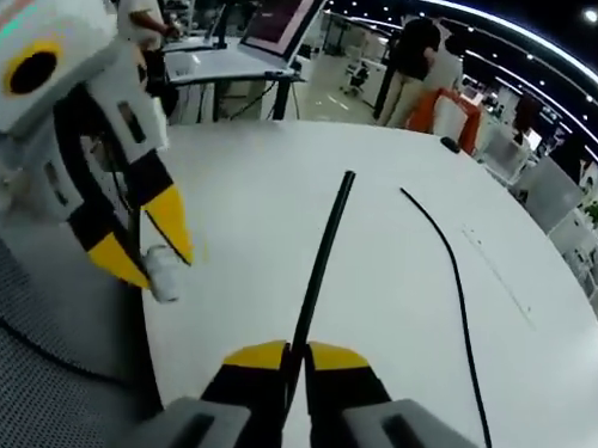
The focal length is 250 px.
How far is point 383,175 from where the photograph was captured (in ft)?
1.75

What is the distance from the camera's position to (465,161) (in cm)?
82.4

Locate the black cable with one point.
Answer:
(324, 253)

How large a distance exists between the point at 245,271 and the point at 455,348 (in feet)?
0.96

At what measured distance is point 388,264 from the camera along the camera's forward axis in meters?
0.34

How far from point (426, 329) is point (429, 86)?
7.977 feet

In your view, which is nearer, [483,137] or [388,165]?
[388,165]

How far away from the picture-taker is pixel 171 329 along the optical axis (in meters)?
0.22

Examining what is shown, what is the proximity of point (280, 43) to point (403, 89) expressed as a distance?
2127 millimetres

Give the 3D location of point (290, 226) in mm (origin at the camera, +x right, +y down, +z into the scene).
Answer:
(-13, 3, 356)

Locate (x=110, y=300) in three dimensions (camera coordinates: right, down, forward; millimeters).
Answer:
(-210, 83, 215)

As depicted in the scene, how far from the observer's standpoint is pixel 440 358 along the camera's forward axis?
0.25 m

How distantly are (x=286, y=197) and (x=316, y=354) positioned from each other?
32.4 cm

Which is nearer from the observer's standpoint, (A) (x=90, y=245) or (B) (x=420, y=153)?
(A) (x=90, y=245)

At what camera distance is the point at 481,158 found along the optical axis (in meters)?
1.89

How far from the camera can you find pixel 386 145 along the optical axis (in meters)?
0.68

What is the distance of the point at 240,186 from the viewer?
0.40m

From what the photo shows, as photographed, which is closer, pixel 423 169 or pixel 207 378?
pixel 207 378
